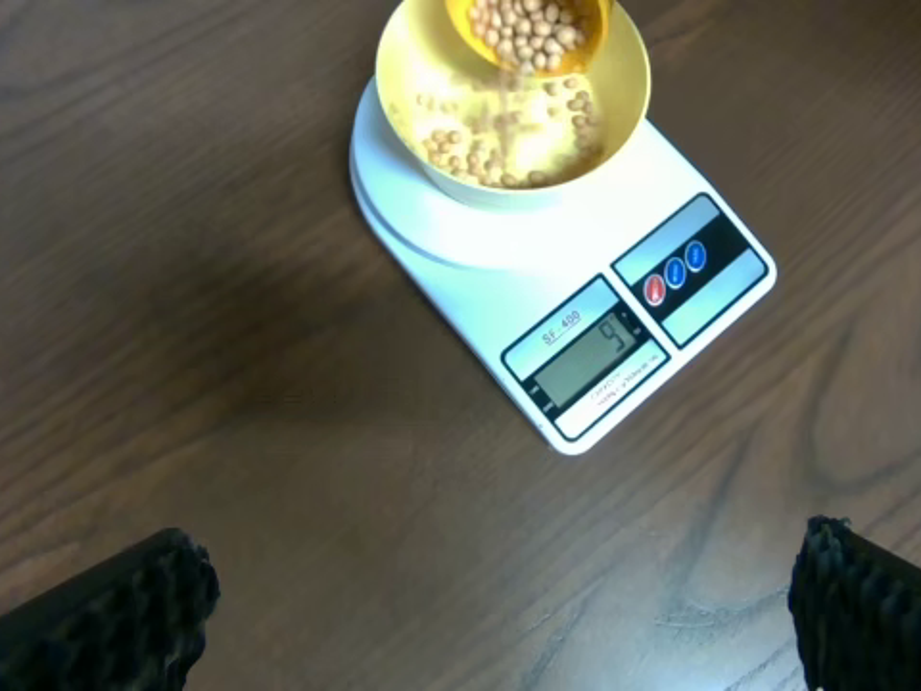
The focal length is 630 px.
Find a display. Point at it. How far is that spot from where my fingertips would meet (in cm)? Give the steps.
Where the fingertips would meet: pixel (498, 566), depth ≈ 9.5 cm
Display: pixel (588, 357), depth ≈ 30.5 cm
Forward = object depth - fingertip depth = 30.5 - 9.5 = 21.0 cm
Right of the fingertips ≈ 4.1 cm
Down from the fingertips ≈ -2.8 cm
Straight-line distance = √(forward² + right² + down²) = √(21.0² + 4.1² + (-2.8)²) = 21.6 cm
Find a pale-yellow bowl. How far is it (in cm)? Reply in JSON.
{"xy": [430, 64], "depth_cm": 29.9}
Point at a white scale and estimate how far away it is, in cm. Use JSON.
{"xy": [588, 288], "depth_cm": 31.1}
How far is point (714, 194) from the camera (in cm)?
32.8
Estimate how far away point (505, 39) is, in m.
0.281
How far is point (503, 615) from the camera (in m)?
0.292
